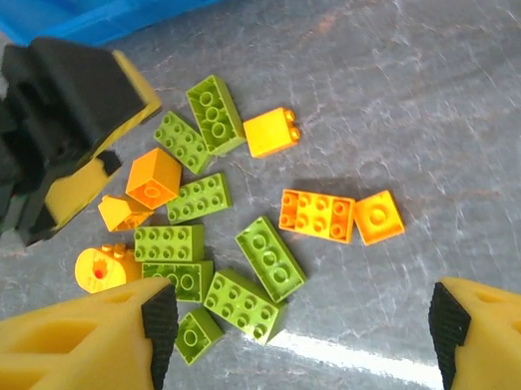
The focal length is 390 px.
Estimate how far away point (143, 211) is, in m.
0.36
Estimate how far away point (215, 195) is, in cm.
34.1
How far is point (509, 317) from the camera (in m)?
0.07
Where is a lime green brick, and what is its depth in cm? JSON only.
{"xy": [176, 136], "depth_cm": 36.8}
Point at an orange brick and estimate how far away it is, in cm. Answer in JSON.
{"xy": [375, 213], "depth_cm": 29.1}
